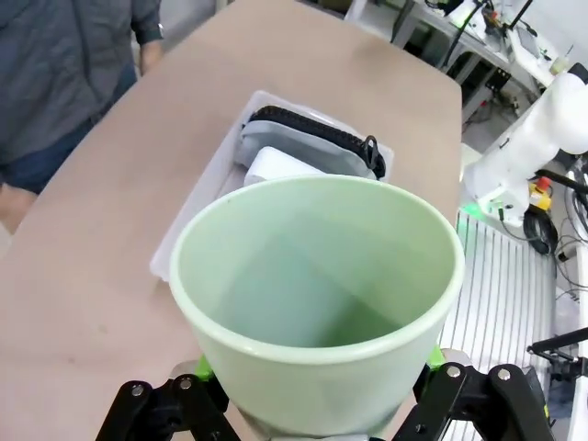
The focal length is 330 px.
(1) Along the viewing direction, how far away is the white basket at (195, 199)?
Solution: 350 mm from the camera.
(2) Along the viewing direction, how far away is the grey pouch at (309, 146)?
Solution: 392 mm from the camera.
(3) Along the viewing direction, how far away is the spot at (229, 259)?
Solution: 116 mm from the camera.
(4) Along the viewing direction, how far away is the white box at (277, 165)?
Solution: 390 mm from the camera.
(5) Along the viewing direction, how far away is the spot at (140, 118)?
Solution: 455 mm from the camera.
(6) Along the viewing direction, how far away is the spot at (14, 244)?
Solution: 328 mm from the camera.
